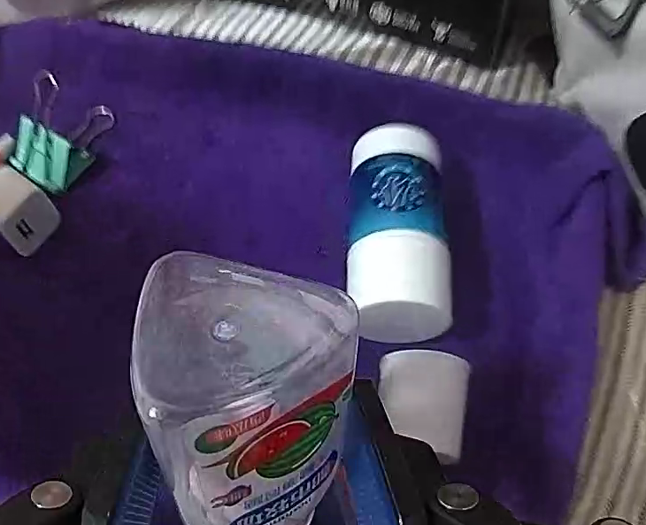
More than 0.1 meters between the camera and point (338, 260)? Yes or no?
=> Yes
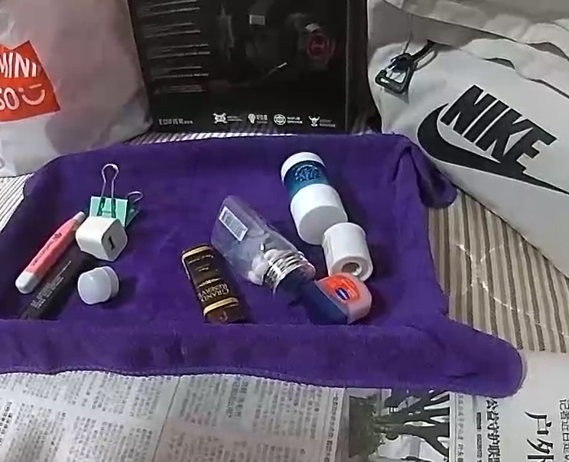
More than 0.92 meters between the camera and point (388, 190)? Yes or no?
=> No
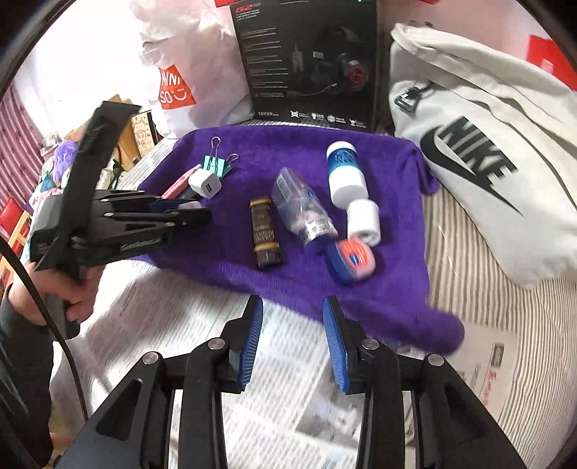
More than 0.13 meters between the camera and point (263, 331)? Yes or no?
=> Yes
